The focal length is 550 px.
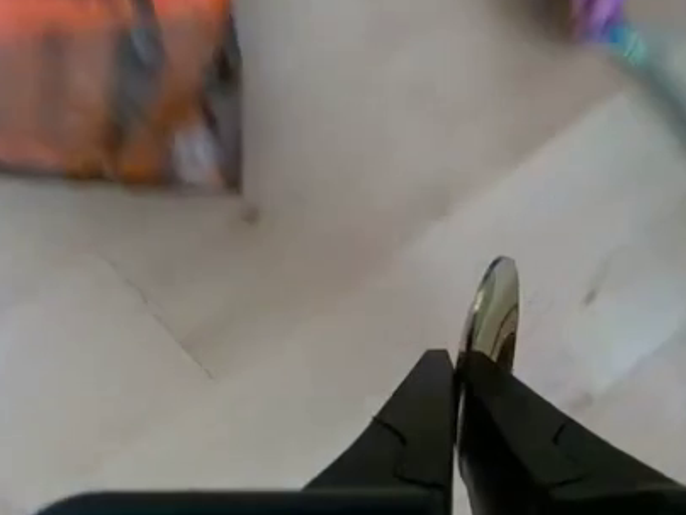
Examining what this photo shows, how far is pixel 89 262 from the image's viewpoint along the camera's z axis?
0.145m

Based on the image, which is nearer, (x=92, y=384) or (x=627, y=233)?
(x=92, y=384)

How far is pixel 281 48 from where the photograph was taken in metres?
0.144

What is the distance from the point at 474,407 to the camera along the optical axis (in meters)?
0.080

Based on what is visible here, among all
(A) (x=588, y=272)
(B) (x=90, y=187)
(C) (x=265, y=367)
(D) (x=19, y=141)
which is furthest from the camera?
(A) (x=588, y=272)

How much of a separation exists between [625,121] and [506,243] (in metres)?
0.057

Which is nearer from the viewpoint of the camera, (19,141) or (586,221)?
(19,141)

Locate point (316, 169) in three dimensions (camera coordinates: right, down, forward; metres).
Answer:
(-0.007, -0.024, 0.153)

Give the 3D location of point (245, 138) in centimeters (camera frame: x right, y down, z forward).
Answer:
(-2.5, -3.1, 14.7)

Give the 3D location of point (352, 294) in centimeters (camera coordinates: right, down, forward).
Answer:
(0.3, 1.1, 16.4)

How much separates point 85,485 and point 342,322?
0.084m

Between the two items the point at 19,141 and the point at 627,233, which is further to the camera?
the point at 627,233

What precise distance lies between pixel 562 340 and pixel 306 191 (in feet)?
0.345

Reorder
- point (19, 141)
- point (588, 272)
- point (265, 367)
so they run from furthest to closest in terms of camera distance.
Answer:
point (588, 272)
point (265, 367)
point (19, 141)

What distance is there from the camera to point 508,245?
0.173 metres

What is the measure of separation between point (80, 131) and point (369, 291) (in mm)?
86

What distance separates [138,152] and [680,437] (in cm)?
22.8

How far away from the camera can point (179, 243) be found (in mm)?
149

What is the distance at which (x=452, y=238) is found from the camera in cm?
16.8

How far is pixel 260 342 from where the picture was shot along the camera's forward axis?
0.161 meters

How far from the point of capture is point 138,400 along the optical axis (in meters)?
0.156

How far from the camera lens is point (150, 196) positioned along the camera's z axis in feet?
0.475

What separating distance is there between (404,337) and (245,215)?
2.43 inches
